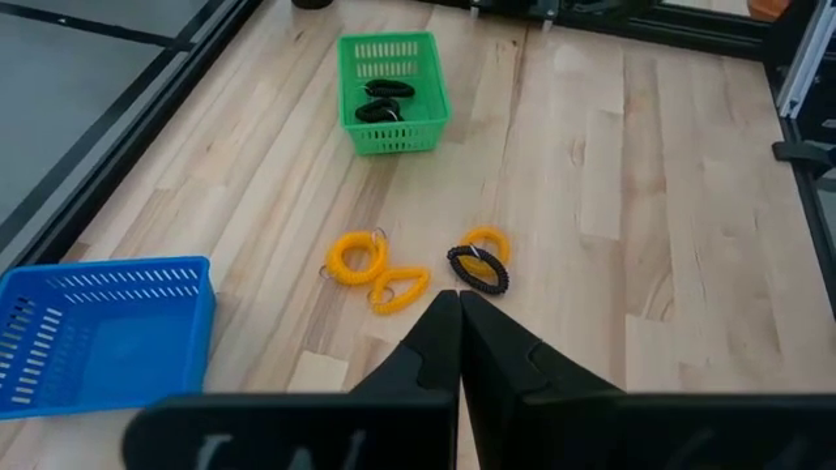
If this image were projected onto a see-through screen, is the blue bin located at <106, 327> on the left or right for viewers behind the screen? right
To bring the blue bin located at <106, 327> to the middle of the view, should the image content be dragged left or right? right
